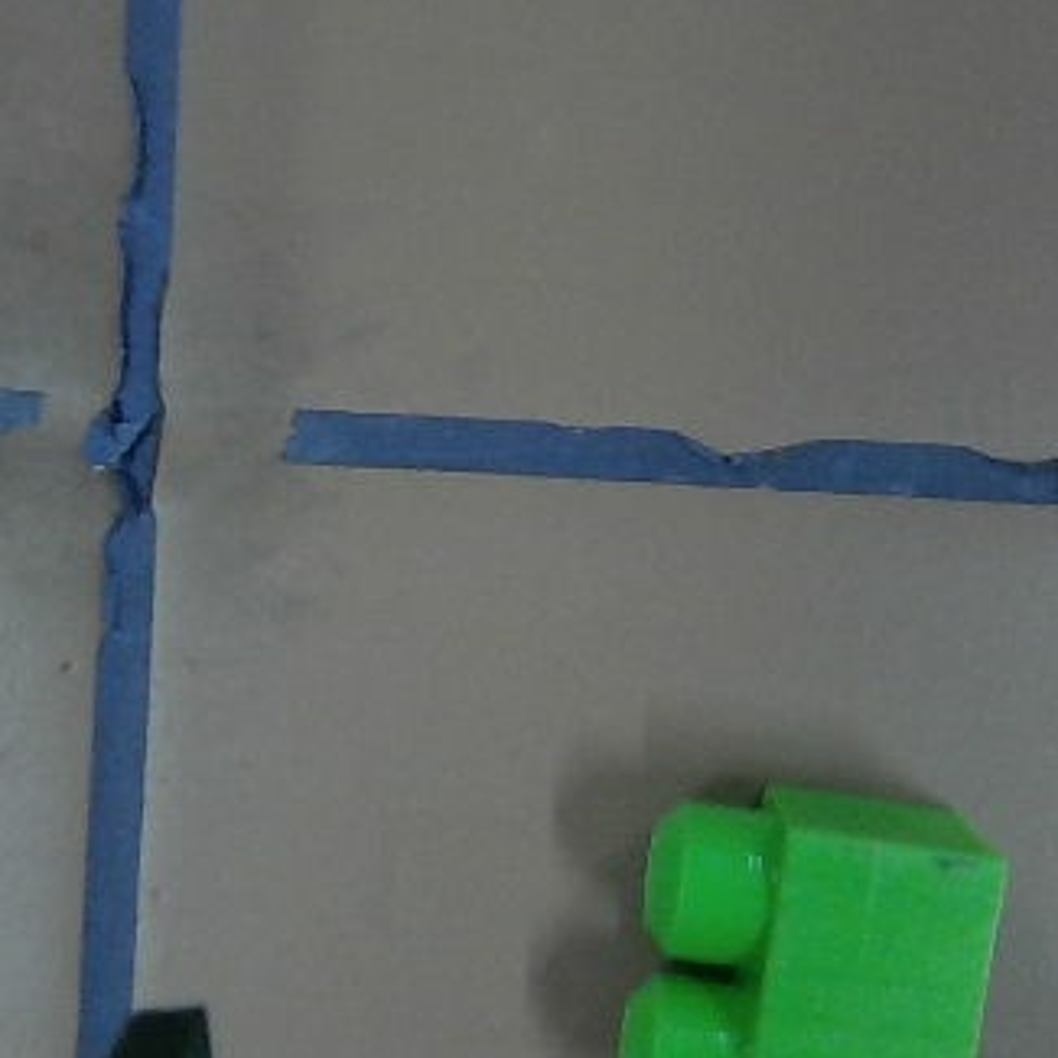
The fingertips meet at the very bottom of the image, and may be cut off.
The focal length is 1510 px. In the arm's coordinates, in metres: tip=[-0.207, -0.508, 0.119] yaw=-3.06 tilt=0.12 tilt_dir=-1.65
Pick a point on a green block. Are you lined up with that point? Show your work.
Green block: at (812, 1046)
Spot straight below the gripper: (607, 804)
Gap right in the image ≈ 0.031 m
Gap up in the image ≈ -0.035 m
Image right, in the arm's axes = (cos(yaw), sin(yaw)) = (cos(-3.06), sin(-3.06)) = (-0.997, -0.082)
Image up, in the arm's axes = (-sin(yaw), cos(yaw)) = (0.082, -0.997)
Move = gap right * image right + gap up * image up = 0.031 * (-0.997, -0.082) + (-0.035) * (0.082, -0.997) = (-0.034, 0.032) m
Goal = tip + move = (-0.207, -0.508) + (-0.034, 0.032) = (-0.241, -0.476) m
Length of the move = sqrt((-0.034)^2 + 0.032^2) = 0.047 m
Lined up (within 0.02 m)? 0.047 >= 0.02, so no
